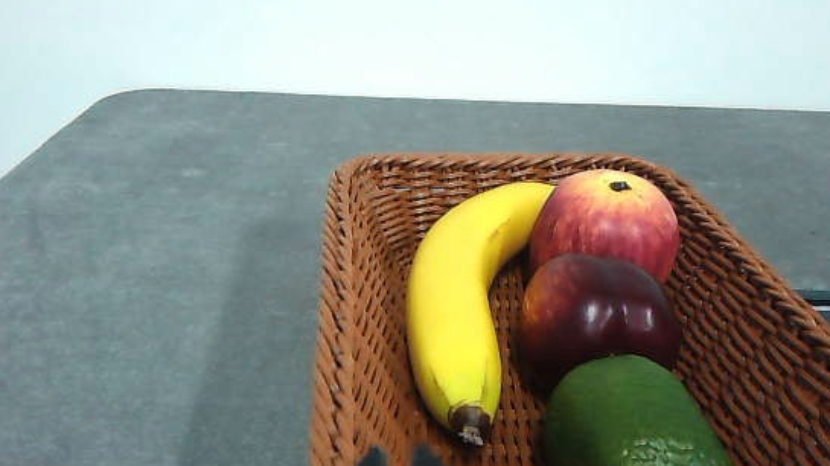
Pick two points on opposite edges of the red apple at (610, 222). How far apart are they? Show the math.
True size ≈ 6.4 cm
Edges: (540, 215), (678, 230)
Size in the image = √((678 - 540)² + (230 - 215)²) = 139 px
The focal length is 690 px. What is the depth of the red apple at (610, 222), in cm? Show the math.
Depth = focal length · true size / size in the image = 690 · 6.4 / 139 = 31.8 cm
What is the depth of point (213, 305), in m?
0.371
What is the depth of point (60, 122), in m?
0.704
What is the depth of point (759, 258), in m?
0.307
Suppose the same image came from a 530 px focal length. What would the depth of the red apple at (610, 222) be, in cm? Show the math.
Depth = focal length · true size / size in the image = 530 · 6.4 / 139 = 24.4 cm
